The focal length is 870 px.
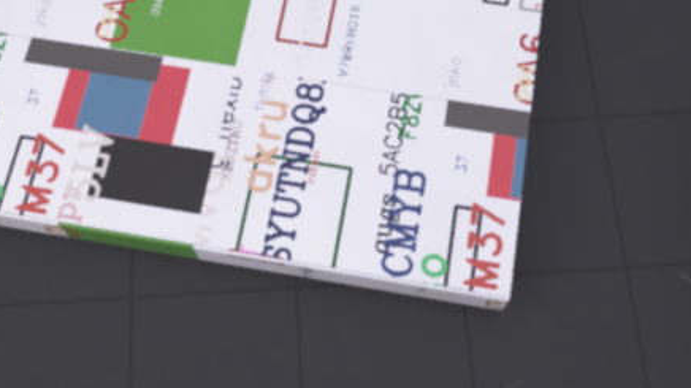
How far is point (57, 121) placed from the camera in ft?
0.934

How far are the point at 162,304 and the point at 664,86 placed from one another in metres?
0.187

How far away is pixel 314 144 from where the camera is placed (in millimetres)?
282

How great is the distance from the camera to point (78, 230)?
10.83 inches

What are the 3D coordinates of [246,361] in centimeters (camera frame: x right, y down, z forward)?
(-3.1, 5.3, 27.2)

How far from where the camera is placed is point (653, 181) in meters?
0.293

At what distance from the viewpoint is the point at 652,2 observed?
0.316 m

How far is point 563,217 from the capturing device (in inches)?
11.35

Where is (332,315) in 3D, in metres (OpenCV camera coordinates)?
(-0.004, 0.039, 0.277)

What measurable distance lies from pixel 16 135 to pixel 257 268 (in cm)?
9.1

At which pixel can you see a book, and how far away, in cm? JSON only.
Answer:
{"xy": [257, 95], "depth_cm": 28.8}

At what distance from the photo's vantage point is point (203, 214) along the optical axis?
0.898 feet

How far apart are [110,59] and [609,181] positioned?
0.173 metres

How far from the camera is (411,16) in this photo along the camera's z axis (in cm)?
29.8
